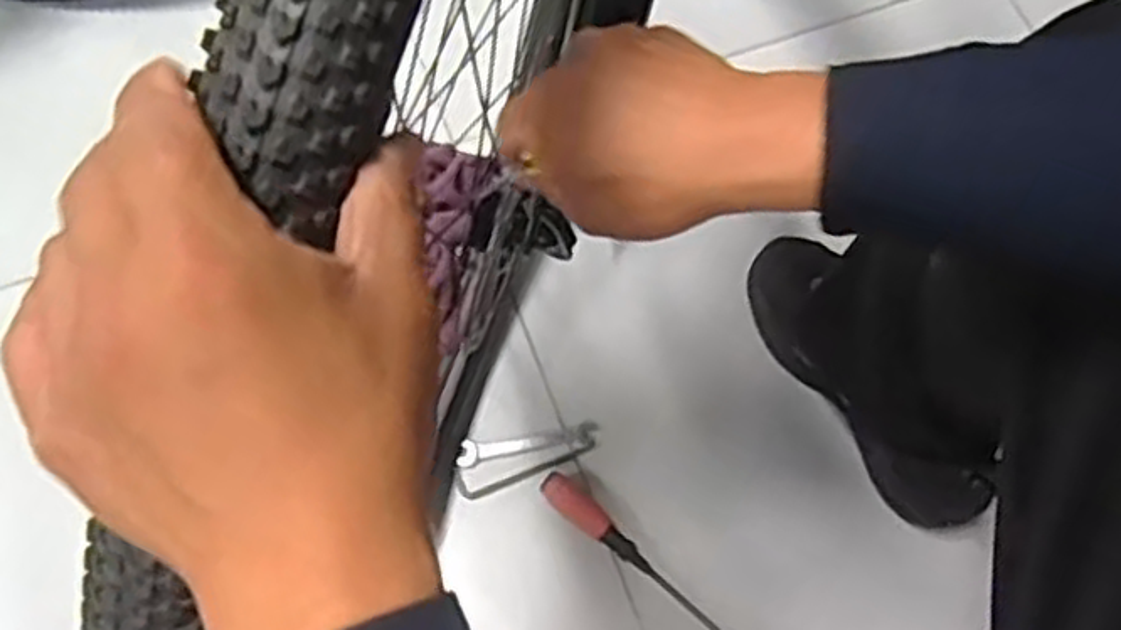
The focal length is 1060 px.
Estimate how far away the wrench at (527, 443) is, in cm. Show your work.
Edge pixels: (456, 456), (593, 434)
True span across the view ≈ 12.1 cm
Span in the image = √((593 − 456)² + (456 − 434)²) = 139 px
Distance from the camera = focal length × true span ÷ span in the image = 1060 × 12.1 ÷ 139 = 92.3 cm
